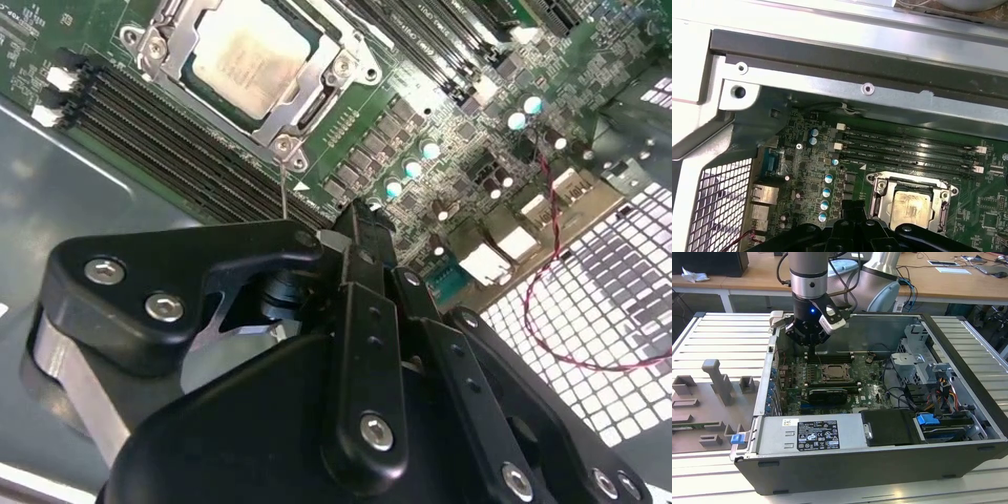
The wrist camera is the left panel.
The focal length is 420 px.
Query: Measure the cpu cover seen at (x=324, y=92) to the thin metal lever rod seen at (x=284, y=183), straight line.
Result: 5.1 centimeters
Query: Estimate the camera's range to the surface at (x=341, y=188).
Result: 21.4 centimeters
Query: Is the surface at (x=214, y=305) farther from the camera than the thin metal lever rod seen at (x=284, y=183), or is it the other way around?
Result: the thin metal lever rod seen at (x=284, y=183)
Query: What depth would a depth sensor at the camera report for the cpu cover seen at (x=324, y=92)?
Result: 19.1 centimeters
Query: Camera-to-surface at (x=328, y=80) range?
Result: 18.9 centimeters
Query: What depth does the camera see the surface at (x=647, y=233) at?
Result: 16.6 centimeters
Query: Estimate the true distance between the surface at (x=647, y=233) and the surface at (x=204, y=155).
Result: 20.2 centimeters
